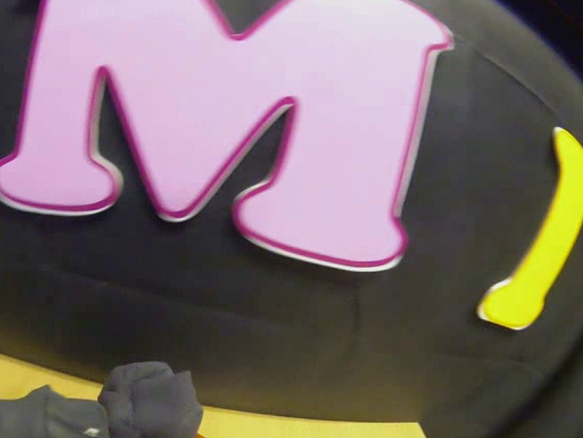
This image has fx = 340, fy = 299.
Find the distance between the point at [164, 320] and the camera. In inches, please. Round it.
I'd say 12 inches.

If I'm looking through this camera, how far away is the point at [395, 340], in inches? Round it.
It's 14 inches away.

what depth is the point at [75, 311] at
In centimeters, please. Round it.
About 28 centimeters.

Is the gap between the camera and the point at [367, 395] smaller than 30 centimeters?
No.

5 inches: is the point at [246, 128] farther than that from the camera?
Yes.

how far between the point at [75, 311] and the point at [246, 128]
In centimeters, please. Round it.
27 centimeters

